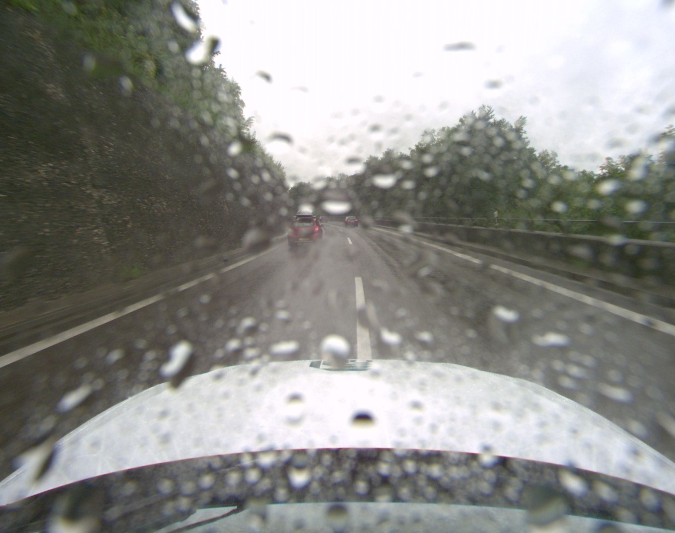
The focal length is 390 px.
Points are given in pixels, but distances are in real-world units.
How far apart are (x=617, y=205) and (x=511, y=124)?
77.9ft

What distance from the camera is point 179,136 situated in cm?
1485

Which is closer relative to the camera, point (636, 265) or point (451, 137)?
point (636, 265)

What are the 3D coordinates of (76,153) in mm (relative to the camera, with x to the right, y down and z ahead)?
(-5960, -2548, 8506)

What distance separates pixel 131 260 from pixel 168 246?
2288mm

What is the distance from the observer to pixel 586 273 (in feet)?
27.8

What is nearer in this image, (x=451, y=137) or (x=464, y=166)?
(x=464, y=166)

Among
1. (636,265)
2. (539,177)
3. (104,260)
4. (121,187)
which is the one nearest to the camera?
(636,265)

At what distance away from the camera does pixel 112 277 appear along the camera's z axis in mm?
8805

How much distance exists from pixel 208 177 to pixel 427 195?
1224 inches

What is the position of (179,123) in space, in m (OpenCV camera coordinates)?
(-6.55, -5.82, 15.27)

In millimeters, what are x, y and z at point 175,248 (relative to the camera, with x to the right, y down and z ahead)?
(-5114, -595, 12187)

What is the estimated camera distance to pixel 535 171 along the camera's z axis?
106 ft

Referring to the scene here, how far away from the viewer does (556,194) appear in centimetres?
2368

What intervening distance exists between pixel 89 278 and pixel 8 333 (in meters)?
2.89

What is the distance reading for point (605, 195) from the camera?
1955cm

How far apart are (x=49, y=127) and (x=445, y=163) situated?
109 ft

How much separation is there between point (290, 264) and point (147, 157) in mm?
8693

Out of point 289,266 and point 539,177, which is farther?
point 539,177

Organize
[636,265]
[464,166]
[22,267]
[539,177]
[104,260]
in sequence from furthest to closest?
[464,166] > [539,177] > [104,260] > [636,265] > [22,267]

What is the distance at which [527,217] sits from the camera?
2301cm

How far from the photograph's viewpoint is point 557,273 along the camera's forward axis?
9279 mm

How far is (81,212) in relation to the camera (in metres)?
8.33
